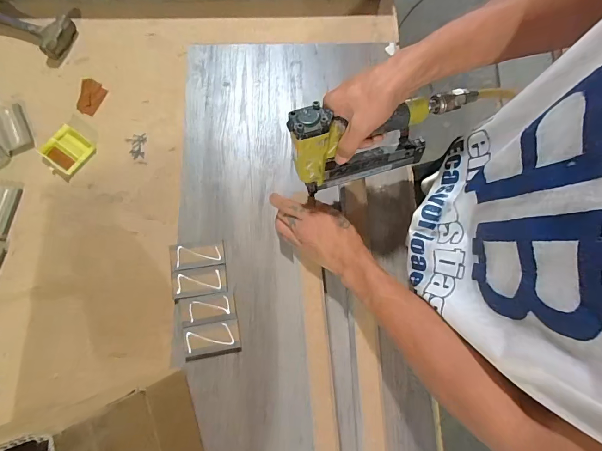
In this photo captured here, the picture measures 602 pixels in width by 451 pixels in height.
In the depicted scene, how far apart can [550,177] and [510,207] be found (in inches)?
1.84

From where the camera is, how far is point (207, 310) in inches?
18.93

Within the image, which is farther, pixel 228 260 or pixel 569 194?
pixel 228 260

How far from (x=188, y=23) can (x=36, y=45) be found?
274 mm

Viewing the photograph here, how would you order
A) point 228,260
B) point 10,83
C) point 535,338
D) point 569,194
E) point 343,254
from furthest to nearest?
point 10,83
point 228,260
point 343,254
point 535,338
point 569,194

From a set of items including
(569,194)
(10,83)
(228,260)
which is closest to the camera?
(569,194)

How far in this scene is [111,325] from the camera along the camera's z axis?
1.584ft

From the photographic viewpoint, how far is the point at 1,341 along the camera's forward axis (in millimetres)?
481

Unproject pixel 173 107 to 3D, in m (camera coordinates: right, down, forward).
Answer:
(-0.223, -0.205, 0.577)

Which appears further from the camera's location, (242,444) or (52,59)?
(52,59)

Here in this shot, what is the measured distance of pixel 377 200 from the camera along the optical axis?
52.8 centimetres

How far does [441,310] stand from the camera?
1.184 feet

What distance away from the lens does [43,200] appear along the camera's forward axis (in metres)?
0.538

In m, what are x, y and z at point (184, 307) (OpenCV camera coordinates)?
(-0.170, 0.120, 0.483)

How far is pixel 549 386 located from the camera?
0.243 m

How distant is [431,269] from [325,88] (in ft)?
1.221

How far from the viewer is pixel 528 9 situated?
31.7 centimetres

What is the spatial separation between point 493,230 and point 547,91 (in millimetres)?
133

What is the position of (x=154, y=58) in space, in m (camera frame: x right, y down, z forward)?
(-0.266, -0.303, 0.602)

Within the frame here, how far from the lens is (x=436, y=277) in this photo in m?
0.391

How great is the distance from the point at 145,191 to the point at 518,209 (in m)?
0.505

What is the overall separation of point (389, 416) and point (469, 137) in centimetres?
38.0

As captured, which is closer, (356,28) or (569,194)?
(569,194)
